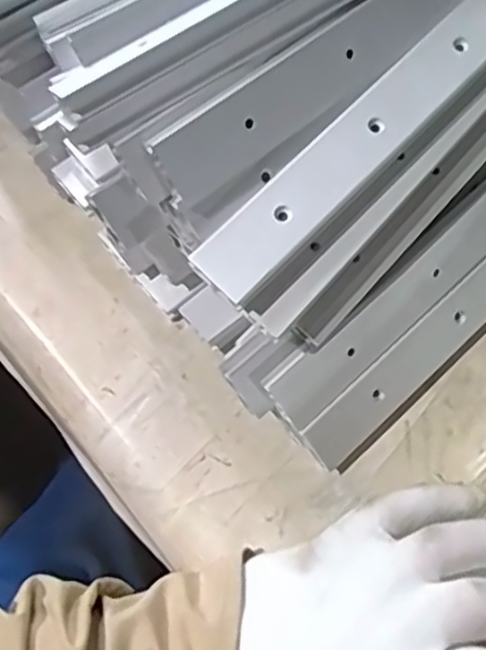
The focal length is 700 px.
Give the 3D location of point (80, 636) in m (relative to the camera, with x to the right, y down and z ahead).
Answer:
(-0.064, 0.123, 0.286)

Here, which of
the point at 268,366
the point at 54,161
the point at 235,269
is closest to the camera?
the point at 235,269

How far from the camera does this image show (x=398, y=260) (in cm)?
32.5

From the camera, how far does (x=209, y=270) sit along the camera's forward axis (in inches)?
11.48

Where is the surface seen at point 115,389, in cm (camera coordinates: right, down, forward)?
(-6.5, 3.3, 36.4)

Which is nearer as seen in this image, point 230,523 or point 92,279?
point 230,523

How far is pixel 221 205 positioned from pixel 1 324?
0.15 meters

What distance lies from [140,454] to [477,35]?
257mm

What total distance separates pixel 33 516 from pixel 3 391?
53.3 cm

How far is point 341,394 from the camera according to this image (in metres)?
0.33

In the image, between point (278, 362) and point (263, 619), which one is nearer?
point (263, 619)

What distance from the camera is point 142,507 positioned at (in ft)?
1.15

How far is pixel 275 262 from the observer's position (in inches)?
11.43

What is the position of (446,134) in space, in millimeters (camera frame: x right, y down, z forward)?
(94, -88, 317)

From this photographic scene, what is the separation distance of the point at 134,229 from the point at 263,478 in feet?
0.45

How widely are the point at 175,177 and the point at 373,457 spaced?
0.551 feet

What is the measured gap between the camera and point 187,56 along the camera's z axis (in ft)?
0.93

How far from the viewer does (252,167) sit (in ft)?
0.99

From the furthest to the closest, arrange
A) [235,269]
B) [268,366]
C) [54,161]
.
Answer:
[54,161], [268,366], [235,269]

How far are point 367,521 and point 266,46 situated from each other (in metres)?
0.21

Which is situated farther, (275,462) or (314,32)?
(275,462)

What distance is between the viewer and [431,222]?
329 millimetres

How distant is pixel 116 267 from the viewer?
38.4 centimetres
